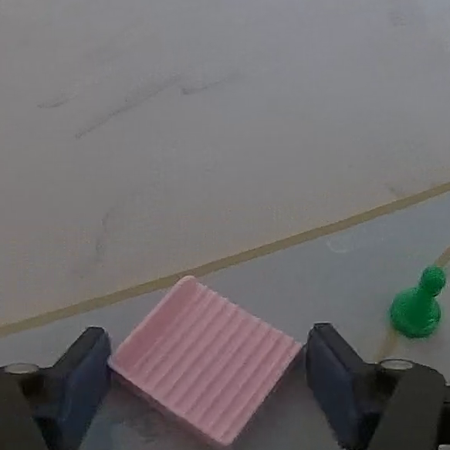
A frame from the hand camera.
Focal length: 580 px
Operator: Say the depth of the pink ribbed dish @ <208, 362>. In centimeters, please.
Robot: 15.6
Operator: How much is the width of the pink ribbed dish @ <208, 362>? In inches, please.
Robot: 1.6
